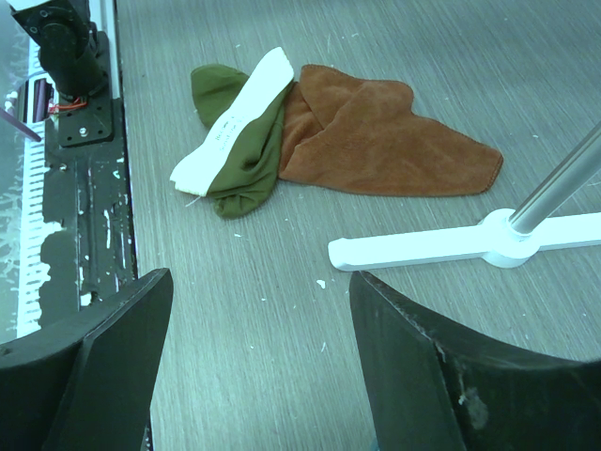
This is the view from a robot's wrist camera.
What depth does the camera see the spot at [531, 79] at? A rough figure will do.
552 mm.
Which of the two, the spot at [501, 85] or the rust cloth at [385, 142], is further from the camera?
The spot at [501, 85].
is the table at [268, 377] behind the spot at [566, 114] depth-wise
Nope.
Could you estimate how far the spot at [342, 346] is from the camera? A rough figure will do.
403 mm.
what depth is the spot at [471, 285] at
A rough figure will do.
432 mm.
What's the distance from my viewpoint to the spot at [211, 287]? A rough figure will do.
426 mm.
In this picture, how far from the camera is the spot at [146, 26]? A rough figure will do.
594 mm.
